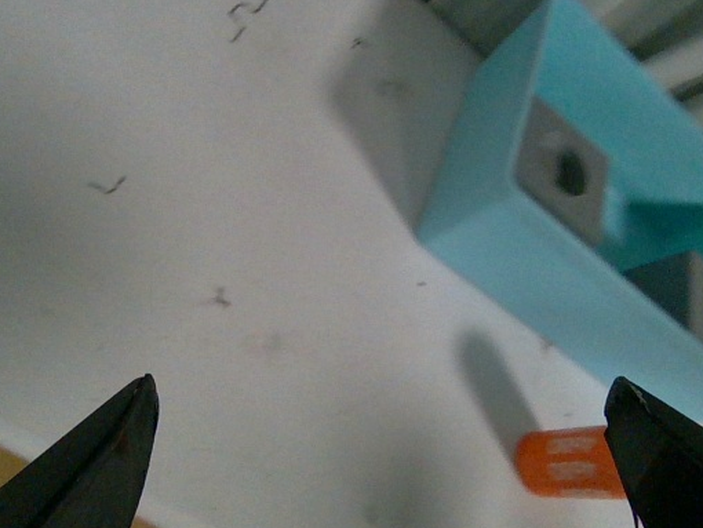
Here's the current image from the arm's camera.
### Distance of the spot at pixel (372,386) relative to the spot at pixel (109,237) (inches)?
Approximately 7.3 in.

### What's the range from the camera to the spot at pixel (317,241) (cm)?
I'd estimate 37.3 cm.

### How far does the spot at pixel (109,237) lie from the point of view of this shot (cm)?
It's 29.8 cm away.

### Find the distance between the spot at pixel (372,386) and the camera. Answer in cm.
The depth is 35.8 cm.

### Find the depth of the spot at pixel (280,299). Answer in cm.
I'd say 34.3 cm.

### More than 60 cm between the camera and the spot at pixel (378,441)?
no

